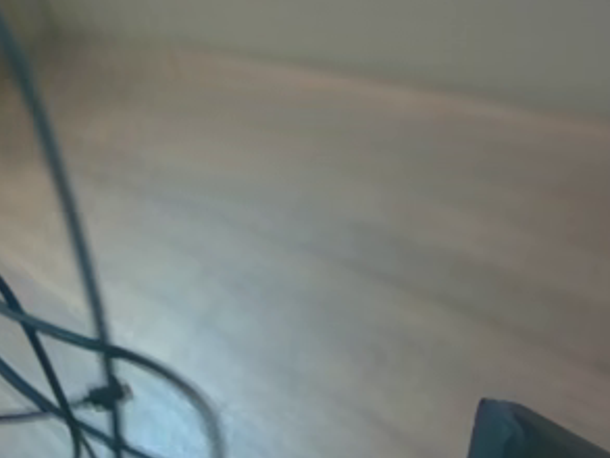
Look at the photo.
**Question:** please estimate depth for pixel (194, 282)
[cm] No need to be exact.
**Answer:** approx. 56 cm

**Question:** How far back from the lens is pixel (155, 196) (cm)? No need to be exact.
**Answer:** approx. 65 cm

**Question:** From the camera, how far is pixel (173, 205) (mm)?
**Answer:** approx. 639 mm

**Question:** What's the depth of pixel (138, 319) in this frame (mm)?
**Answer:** approx. 536 mm

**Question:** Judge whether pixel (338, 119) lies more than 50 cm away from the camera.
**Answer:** yes

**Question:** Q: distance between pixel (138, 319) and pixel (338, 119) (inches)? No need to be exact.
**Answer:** approx. 11 in

